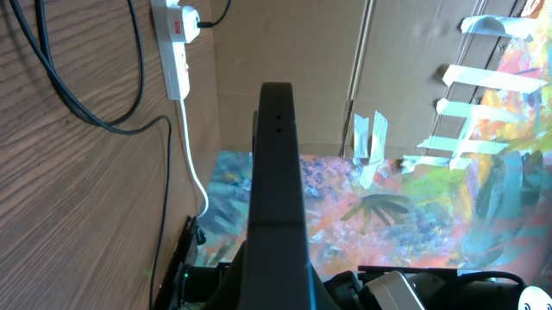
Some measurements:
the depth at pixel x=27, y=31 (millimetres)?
~203 mm
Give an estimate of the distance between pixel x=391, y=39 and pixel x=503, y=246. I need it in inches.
~46.0 in
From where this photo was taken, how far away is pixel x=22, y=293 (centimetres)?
~21.7 cm
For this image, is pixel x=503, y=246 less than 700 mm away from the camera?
no
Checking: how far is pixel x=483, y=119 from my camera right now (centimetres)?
~97.7 cm
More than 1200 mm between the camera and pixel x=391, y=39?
no
